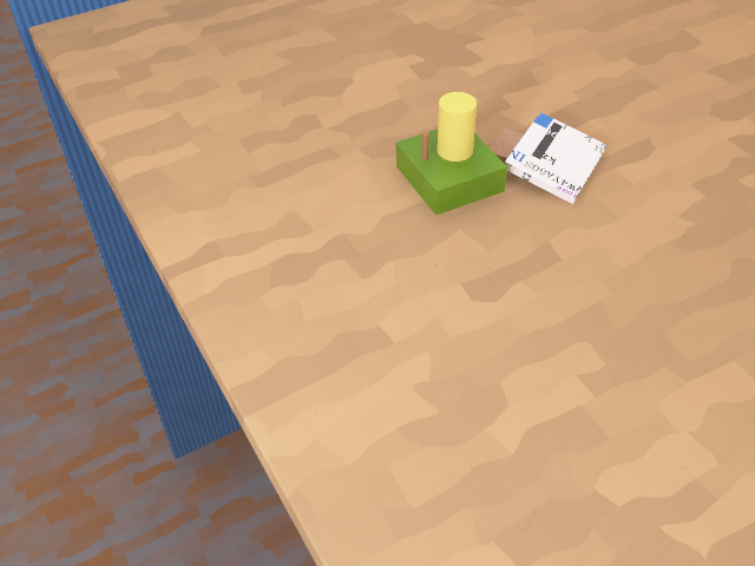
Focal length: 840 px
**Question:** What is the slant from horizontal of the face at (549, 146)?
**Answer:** 12°

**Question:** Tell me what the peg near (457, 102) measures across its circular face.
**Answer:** 3.2 centimetres

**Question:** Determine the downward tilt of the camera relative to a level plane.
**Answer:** 47°

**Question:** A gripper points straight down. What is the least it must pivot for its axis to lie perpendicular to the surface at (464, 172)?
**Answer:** 0°

